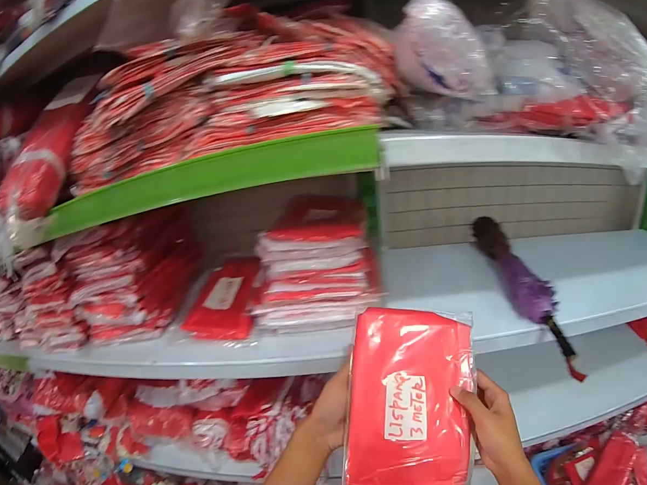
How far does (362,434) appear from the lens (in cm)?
32.9

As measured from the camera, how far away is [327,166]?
358mm

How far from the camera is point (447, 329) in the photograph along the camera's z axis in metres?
0.382

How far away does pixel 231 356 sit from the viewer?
0.517m

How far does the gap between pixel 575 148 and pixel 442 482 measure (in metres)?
0.441

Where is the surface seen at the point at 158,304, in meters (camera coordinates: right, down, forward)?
(-0.336, 0.116, 0.607)

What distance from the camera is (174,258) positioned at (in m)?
0.670

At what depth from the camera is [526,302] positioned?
0.472 metres

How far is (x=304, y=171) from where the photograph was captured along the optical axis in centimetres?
36.7

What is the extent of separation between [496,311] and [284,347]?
1.189 ft

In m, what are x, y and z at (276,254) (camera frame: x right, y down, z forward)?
(-0.072, 0.018, 0.515)

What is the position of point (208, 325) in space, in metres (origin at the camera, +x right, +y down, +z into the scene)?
(-0.214, 0.145, 0.575)

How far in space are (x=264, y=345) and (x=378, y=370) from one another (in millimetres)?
237

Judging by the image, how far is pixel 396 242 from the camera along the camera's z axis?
0.795 m

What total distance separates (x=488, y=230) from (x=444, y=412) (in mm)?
485

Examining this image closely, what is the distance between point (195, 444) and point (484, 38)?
0.989m

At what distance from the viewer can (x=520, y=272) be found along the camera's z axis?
1.732ft

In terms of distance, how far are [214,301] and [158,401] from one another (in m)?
0.379
